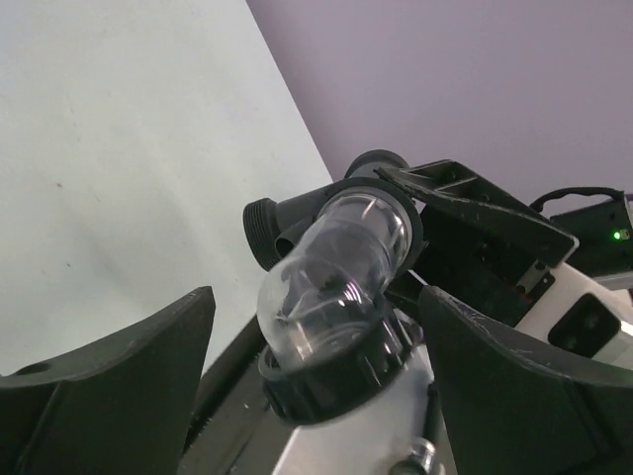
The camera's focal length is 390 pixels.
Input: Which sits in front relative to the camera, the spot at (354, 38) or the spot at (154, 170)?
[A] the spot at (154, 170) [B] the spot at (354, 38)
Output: A
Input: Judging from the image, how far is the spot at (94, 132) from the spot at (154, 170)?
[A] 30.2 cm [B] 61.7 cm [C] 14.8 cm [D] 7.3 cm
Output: D
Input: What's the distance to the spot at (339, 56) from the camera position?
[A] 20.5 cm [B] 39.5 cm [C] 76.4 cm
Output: C
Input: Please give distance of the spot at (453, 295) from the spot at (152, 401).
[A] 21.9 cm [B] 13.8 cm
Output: A
